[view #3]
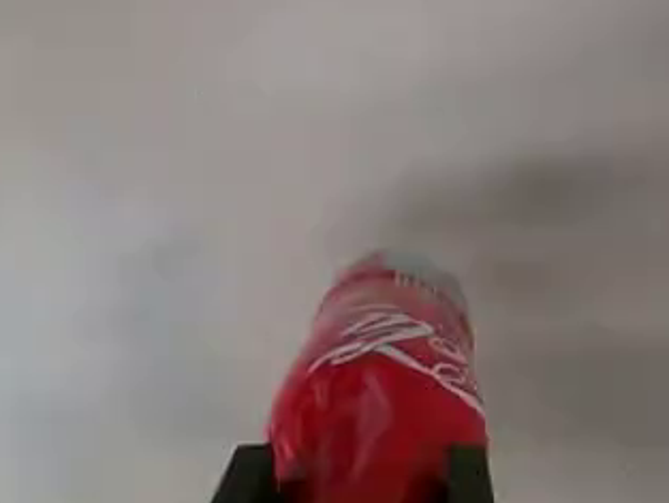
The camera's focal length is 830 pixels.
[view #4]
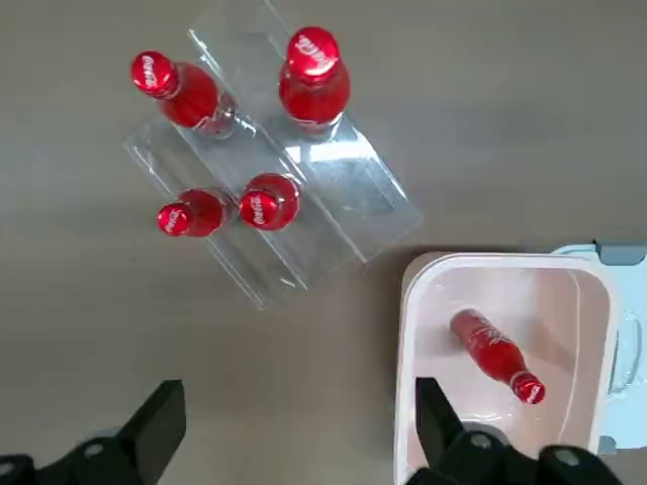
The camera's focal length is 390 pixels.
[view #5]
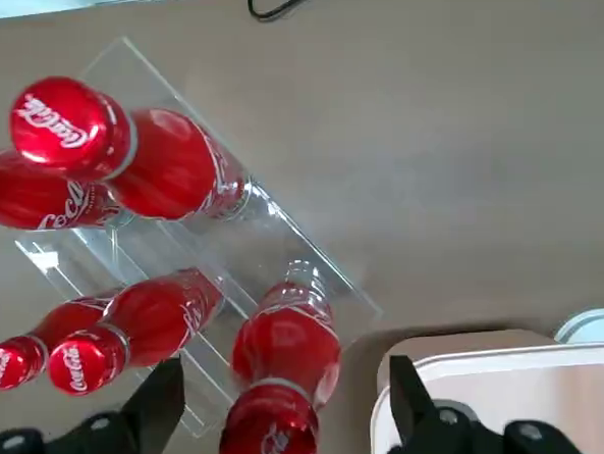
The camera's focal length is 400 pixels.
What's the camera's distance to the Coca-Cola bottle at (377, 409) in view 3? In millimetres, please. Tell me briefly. I'd estimate 160 millimeters.
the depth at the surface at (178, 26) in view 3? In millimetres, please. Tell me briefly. Depth: 669 millimeters.
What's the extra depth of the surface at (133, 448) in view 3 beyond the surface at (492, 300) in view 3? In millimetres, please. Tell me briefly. Roughly 385 millimeters farther from the camera.
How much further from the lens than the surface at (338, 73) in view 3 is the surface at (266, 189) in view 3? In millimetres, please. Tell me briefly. 89 millimeters farther.
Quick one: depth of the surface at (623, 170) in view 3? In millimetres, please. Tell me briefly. Looks like 477 millimeters.
